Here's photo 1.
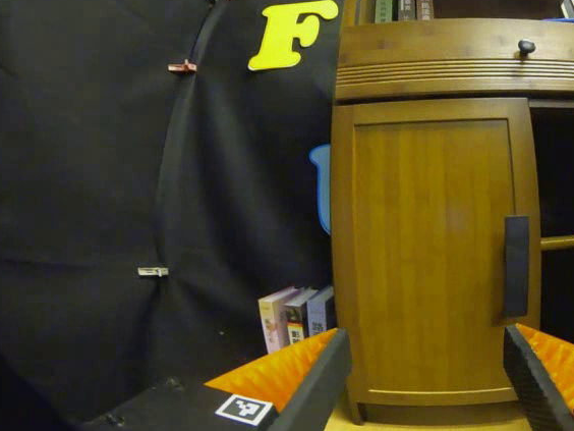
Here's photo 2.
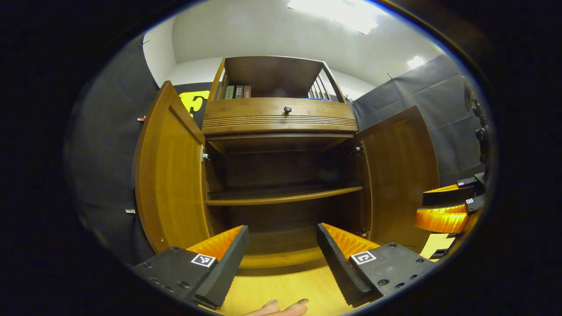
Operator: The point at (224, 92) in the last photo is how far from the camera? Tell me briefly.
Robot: Around 66.2 centimeters.
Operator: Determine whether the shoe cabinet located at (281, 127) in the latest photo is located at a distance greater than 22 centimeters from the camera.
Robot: Yes
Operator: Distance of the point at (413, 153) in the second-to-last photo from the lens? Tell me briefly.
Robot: The depth is 39.4 centimeters.
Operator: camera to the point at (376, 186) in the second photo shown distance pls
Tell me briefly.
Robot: 38.0 centimeters from the camera.
